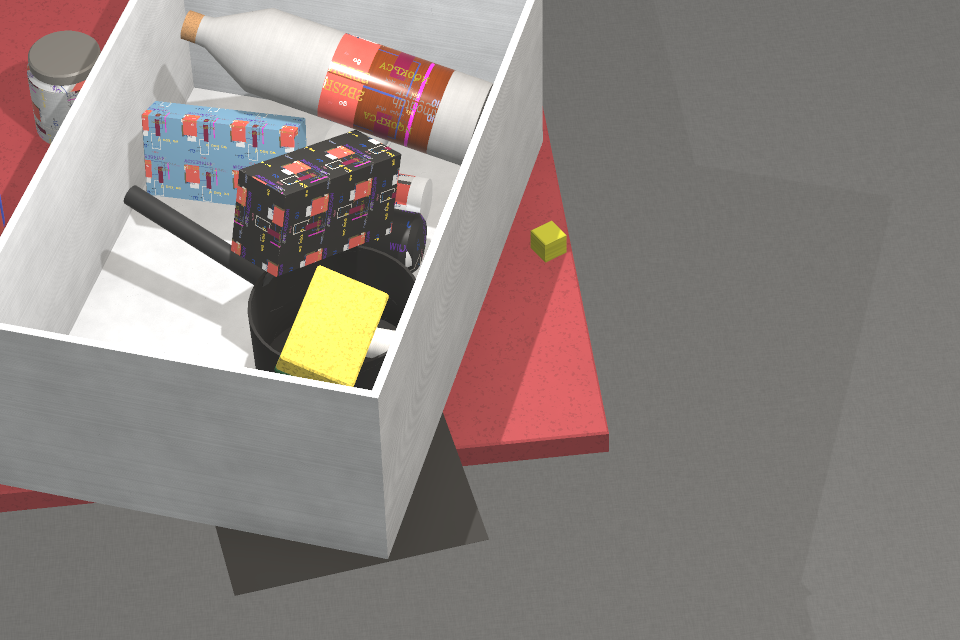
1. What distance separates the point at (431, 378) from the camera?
2.76 metres
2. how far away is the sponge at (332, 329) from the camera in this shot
2.73 metres
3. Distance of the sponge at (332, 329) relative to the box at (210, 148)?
0.30 metres
